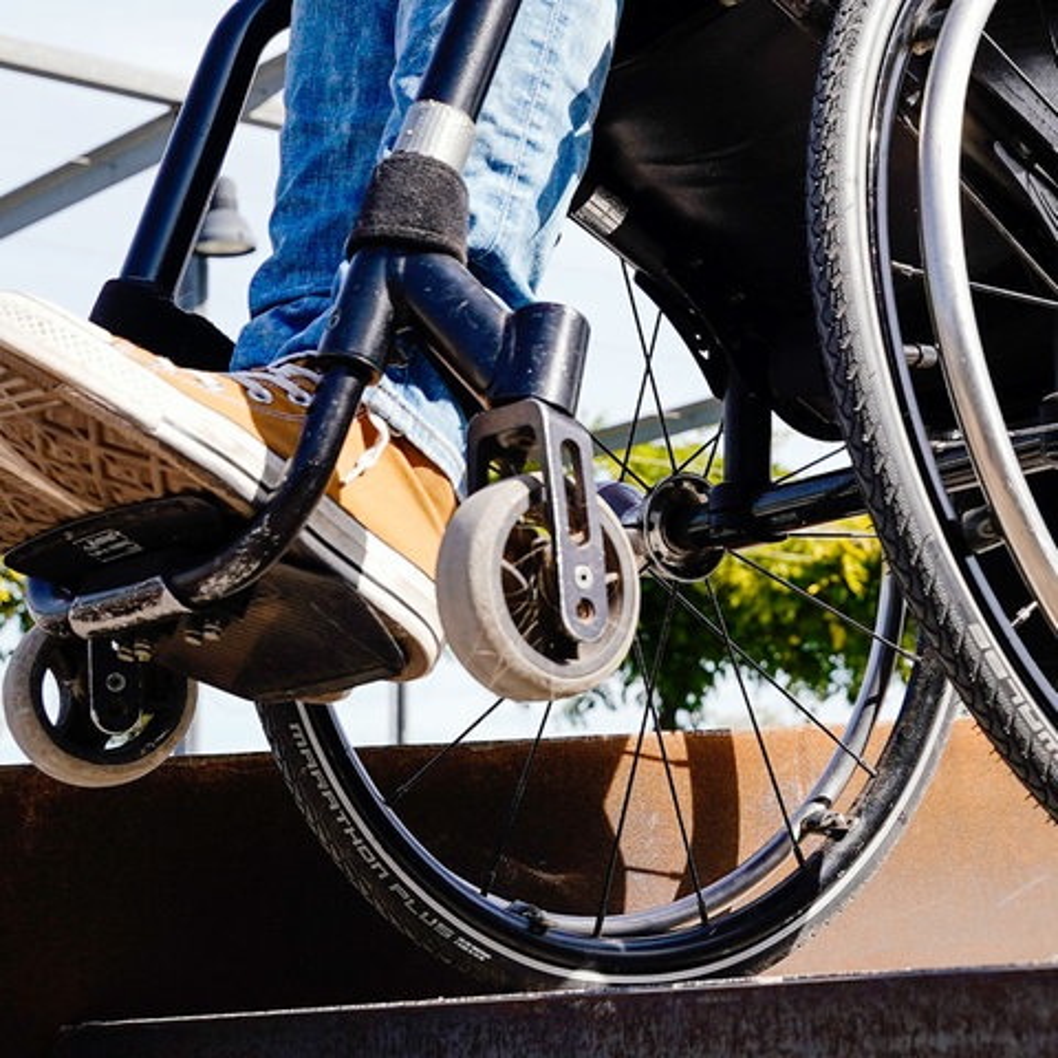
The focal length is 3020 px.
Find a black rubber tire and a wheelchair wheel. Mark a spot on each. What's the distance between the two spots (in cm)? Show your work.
Black rubber tire: at (558, 953), depth: about 237.4 cm
Wheelchair wheel: at (651, 752), depth: about 267.6 cm
Difference across the image: about 16.0 cm
Depth difference = 267.6 - 237.4 = 30.2 cm
Distance = sqrt(difference across the image^2 + depth difference^2) = sqrt(16.0^2 + 30.2^2) = 34.2 cm
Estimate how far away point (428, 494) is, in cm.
192.8
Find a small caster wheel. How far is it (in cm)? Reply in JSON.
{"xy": [525, 596], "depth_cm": 183.1}
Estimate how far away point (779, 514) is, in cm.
240.5
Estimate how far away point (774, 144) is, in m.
2.384
